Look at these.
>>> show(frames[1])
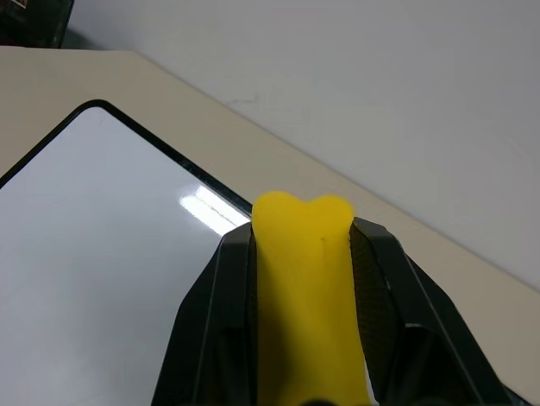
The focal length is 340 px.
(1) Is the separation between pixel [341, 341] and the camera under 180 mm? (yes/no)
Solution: yes
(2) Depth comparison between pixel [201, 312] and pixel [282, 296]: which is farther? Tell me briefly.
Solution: Comparing pixel [282, 296] and pixel [201, 312], the more distant object is pixel [282, 296].
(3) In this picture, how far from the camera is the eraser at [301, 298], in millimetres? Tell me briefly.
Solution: The eraser at [301, 298] lies at roughly 86 mm from the camera.
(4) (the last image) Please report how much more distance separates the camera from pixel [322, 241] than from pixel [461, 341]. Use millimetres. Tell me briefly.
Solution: The depth of pixel [322, 241] exceeds that of pixel [461, 341] by 31 mm.
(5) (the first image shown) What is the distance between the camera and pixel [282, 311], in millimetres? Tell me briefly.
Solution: The camera sees pixel [282, 311] at a depth of 86 mm.
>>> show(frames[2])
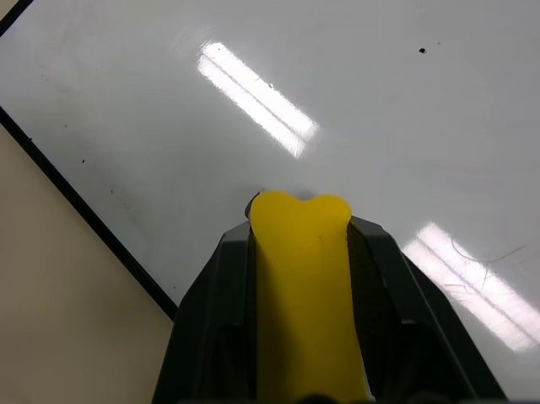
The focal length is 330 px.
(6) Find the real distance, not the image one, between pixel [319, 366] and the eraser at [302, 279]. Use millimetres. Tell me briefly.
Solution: As the crow flies, pixel [319, 366] to the eraser at [302, 279] is 21 mm.
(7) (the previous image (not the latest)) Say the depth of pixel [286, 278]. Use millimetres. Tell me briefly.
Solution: The distance between the lens and pixel [286, 278] is 88 mm.
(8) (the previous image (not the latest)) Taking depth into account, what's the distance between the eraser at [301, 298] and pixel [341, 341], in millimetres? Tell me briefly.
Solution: Between the eraser at [301, 298] and pixel [341, 341], the distance is 14 mm.
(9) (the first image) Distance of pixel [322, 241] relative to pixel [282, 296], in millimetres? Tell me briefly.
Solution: The 3D distance between pixel [282, 296] and pixel [322, 241] comes to 18 mm.
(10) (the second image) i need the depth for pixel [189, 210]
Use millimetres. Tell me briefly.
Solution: Seen from the camera, pixel [189, 210] lies at a depth of 122 mm.
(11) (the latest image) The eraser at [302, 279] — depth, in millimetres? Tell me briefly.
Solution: Looking through the camera, the eraser at [302, 279] is about 87 mm away.
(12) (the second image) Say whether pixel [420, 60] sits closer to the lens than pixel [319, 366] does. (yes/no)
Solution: no
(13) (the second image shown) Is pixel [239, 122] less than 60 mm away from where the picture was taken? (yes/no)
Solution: no
